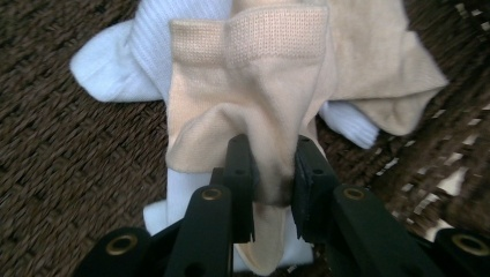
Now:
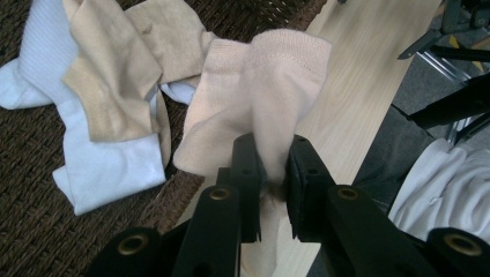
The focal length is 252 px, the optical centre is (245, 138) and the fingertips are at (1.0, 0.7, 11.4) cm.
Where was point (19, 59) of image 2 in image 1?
[132, 25]
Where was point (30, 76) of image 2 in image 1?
[143, 56]
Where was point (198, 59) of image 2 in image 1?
[392, 74]
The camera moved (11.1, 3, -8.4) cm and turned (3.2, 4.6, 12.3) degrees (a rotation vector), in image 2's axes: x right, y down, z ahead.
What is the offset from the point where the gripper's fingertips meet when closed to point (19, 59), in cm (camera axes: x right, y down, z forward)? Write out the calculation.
Same point in image 1: (132, 25)
Lens distortion: small
Without the rotation = (132, 25) rotated by (-3.2, -4.6, -12.3) degrees = (89, 66)
Parallax in x = 89 - 19 = 70 px
Pixels from centre = 89 - 245 = -156 px
Depth = (focal length * move right - pixels from centre * move ahead) / parallax = (252 * 11.1 - (-156) * (-8.4)) / 70 = (2797.2 - 1310.4) / 70 = 1486.8 / 70 = 21.2 cm
Right of the camera ≈ -19.2 cm
Down from the camera ≈ -6.8 cm
From the fingertips = (right, down, depth) - fingertips = (-19.2, -6.8, 21.2) - (1.0, 0.7, 11.4) = (-20.2, -7.5, 9.8) cm
If I closed now, would that point be between the fingertips? no
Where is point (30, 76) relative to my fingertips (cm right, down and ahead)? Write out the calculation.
Same point in image 1: (143, 56)
Lens distortion: small
Without the rotation = (143, 56) rotated by (-3.2, -4.6, -12.3) degrees = (106, 95)
Parallax in x = 106 - 30 = 76 px
Pixels from centre = 106 - 245 = -139 px
Depth = (focal length * move right - pixels from centre * move ahead) / parallax = (252 * 11.1 - (-139) * (-8.4)) / 76 = (2797.2 - 1167.6) / 76 = 1629.6 / 76 = 21.4 cm
Right of the camera ≈ -18.5 cm
Down from the camera ≈ -5.3 cm
From the fingertips = (right, down, depth) - fingertips = (-18.5, -5.3, 21.4) - (1.0, 0.7, 11.4) = (-19.5, -6.0, 10.0) cm
If I closed now, would that point be between the fingertips? no
